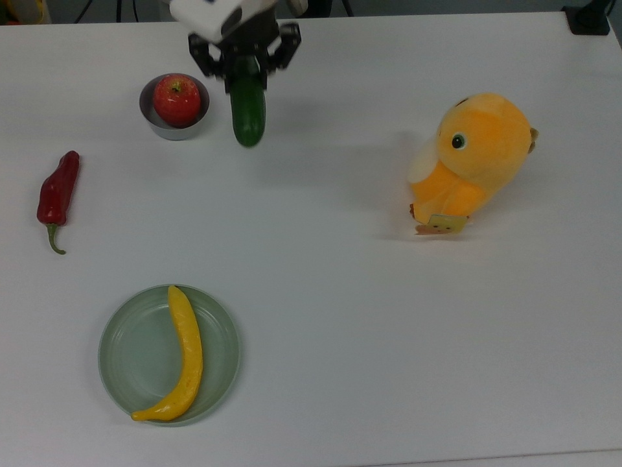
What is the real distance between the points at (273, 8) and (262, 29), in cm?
2.5
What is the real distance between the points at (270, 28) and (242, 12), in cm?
7.4
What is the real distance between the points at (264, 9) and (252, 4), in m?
0.034
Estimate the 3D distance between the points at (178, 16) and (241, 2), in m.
0.067
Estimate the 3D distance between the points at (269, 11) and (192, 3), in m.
0.100
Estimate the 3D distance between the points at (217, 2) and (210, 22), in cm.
2.1
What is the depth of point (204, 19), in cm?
58.0
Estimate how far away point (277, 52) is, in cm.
75.0
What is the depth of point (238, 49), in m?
0.699
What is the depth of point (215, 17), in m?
0.578
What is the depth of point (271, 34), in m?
0.693
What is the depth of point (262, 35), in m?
0.662
